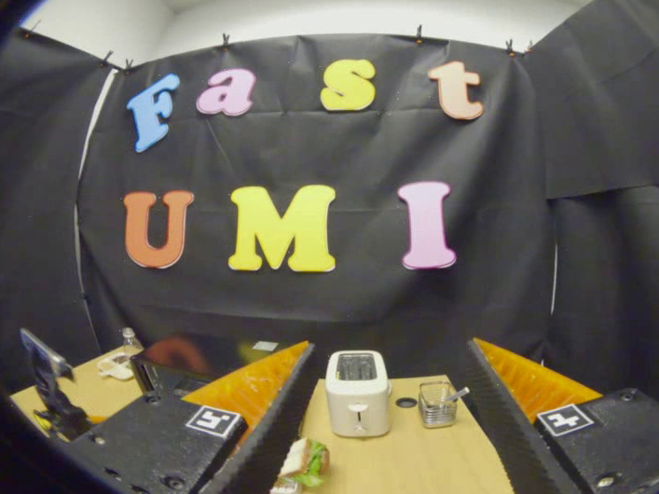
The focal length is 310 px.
In this picture, how far from the camera is pixel 418,85?
Answer: 89.6 cm
how far apart pixel 418,85 and pixel 327,211
Answer: 61.6 cm
So how far is pixel 627,230 from pixel 378,119?
Answer: 88.6 cm
Where along the depth axis is pixel 327,211, counting from the camera?
Answer: 95.9 cm
When you look at this picture and think about how far things are from the camera, which would you say is nearer, pixel 627,230 or pixel 378,119?
Answer: Pixel 627,230
What is the depth value of pixel 435,89?
Answer: 88.7 cm
From the camera, how far is pixel 611,275?
Answer: 56.2 cm
